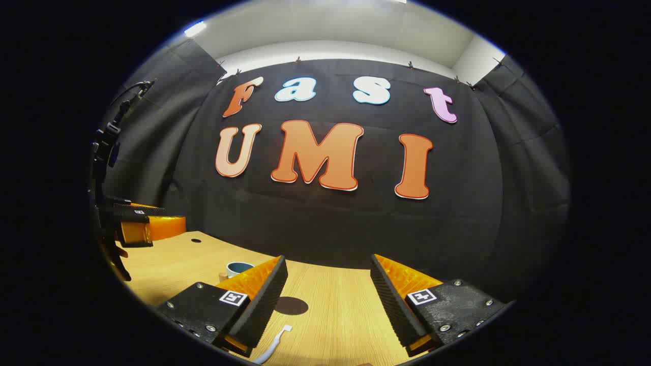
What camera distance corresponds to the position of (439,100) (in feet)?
2.008

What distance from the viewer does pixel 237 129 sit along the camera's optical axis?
2.476 ft

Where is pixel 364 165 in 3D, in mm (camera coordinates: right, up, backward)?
(141, 98, -618)

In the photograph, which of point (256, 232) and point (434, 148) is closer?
point (434, 148)

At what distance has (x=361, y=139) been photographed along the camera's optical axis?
2.069 feet

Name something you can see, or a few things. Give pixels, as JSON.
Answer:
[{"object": "dark round coaster", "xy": [291, 305]}, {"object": "white toothbrush", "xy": [273, 345]}, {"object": "cup", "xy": [238, 268]}]

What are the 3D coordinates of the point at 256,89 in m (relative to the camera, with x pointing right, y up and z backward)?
(-0.456, 0.704, -0.776)

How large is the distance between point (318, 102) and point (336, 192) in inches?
19.62

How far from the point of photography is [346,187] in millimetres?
618

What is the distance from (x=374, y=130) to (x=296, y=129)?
13.36 inches

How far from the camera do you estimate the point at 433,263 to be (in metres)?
0.540

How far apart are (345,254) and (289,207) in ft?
1.045

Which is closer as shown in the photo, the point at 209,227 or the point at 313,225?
the point at 313,225

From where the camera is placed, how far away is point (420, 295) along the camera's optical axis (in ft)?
0.198

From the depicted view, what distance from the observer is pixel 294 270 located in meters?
0.544

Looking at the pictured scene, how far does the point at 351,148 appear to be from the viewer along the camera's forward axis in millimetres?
627

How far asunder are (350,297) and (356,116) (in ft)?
2.531
